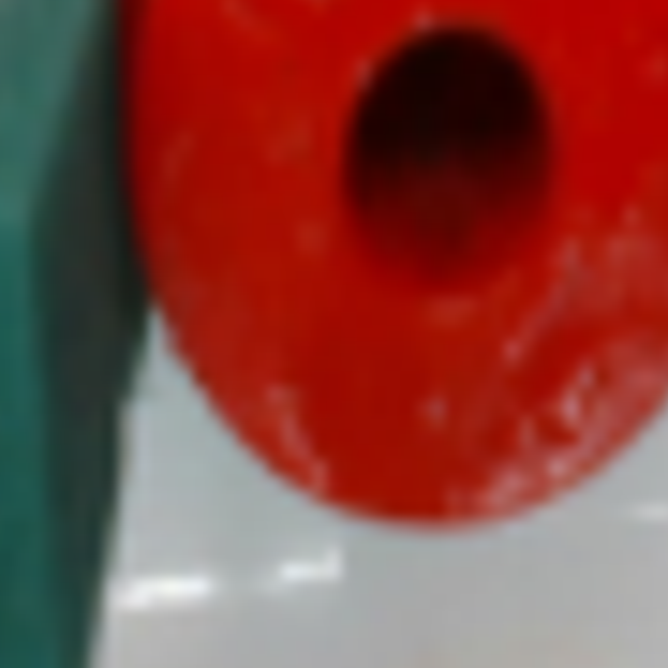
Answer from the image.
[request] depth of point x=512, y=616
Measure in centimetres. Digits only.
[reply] 30.6
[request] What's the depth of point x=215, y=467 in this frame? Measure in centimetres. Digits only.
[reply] 29.5
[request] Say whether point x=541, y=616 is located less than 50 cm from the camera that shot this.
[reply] yes
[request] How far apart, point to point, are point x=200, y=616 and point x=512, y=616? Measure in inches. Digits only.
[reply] 3.4
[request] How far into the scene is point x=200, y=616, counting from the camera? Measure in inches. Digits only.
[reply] 12.2
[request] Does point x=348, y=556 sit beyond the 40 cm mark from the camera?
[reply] no
